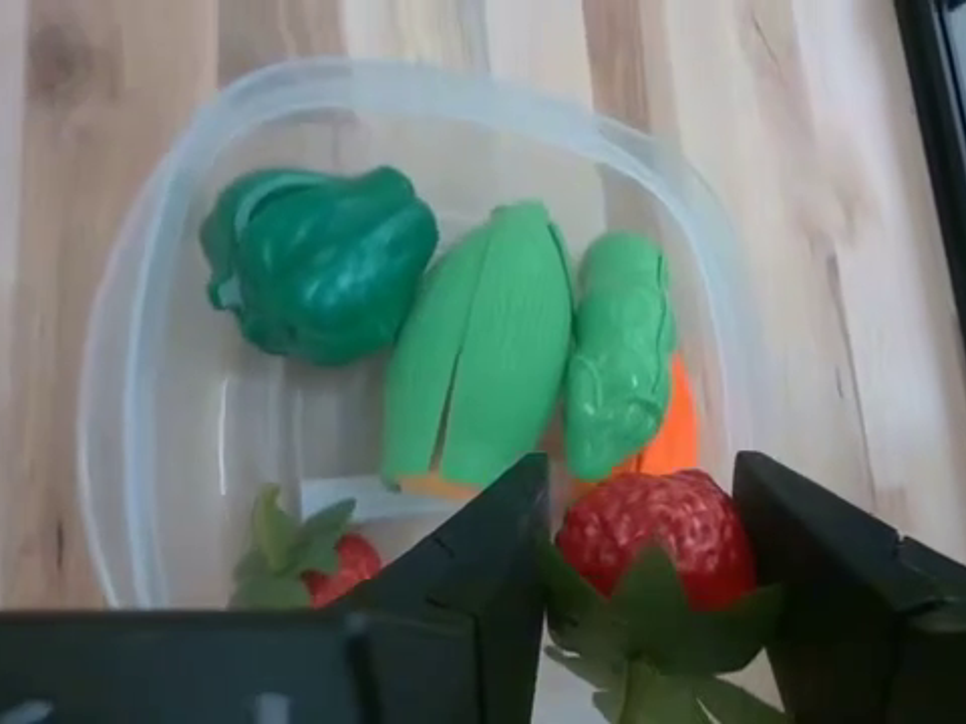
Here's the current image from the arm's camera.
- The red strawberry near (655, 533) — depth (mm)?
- ~86 mm
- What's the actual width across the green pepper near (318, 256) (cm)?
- ~5 cm
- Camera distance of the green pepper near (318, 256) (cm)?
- ~15 cm
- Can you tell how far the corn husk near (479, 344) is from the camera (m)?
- ~0.16 m
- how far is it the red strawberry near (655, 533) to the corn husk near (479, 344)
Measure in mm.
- ~86 mm
